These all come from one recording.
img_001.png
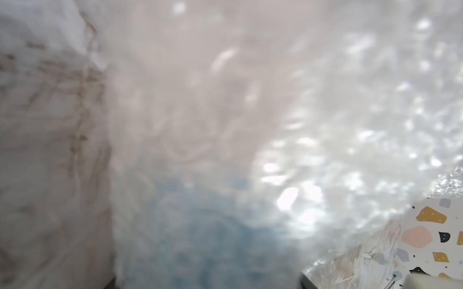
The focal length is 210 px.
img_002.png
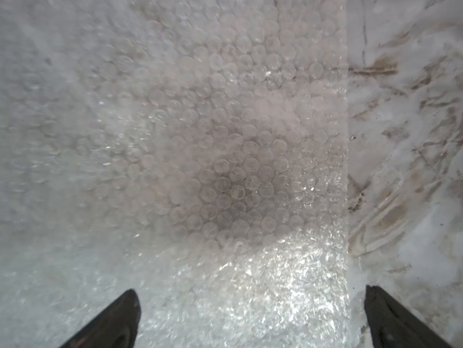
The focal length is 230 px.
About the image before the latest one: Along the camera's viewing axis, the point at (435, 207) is 574 millimeters out.
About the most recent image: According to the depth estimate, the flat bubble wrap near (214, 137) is 153 millimeters from the camera.
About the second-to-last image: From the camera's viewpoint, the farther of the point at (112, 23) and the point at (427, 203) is the point at (427, 203).
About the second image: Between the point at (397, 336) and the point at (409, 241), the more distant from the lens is the point at (409, 241).
